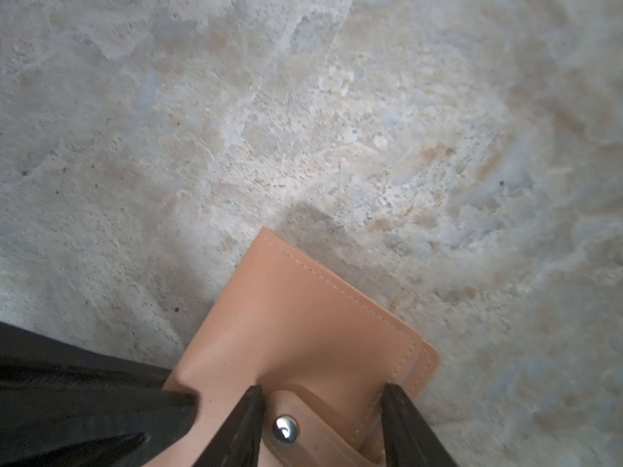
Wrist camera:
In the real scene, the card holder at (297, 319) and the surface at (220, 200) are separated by 62 millimetres, point to point.
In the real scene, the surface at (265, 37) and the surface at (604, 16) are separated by 130 millimetres, point to point.
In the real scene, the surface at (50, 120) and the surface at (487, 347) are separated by 229 millimetres, point to point.
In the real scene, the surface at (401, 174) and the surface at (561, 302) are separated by 72 millimetres, point to point.
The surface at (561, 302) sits 89 millimetres from the camera.
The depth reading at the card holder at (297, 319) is 98 millimetres.
